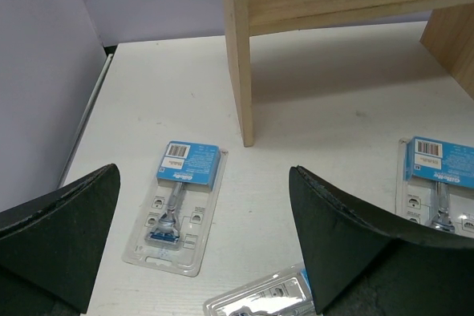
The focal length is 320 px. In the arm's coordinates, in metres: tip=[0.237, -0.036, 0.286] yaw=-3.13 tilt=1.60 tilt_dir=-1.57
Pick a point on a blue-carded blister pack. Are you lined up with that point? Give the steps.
Blue-carded blister pack: at (435, 171)
Going straight down, the gripper lands at: (238, 306)
Error right in the image ≈ 0.268 m
Error up in the image ≈ 0.151 m
Image right, in the arm's axes = (cos(yaw), sin(yaw)) = (cos(-3.13), sin(-3.13)) = (-1.000, -0.012)
Image up, in the arm's axes = (-sin(yaw), cos(yaw)) = (0.012, -1.000)
Move = error right * image right + error up * image up = 0.268 * (-1.000, -0.012) + 0.151 * (0.012, -1.000) = (-0.266, -0.154) m
Target = tip + move = (0.237, -0.036) + (-0.266, -0.154) = (-0.029, -0.190) m
Distance to move = sqrt((-0.266)^2 + (-0.154)^2) = 0.307 m
Lined up (within 0.02 m)? 0.307 >= 0.02, so no
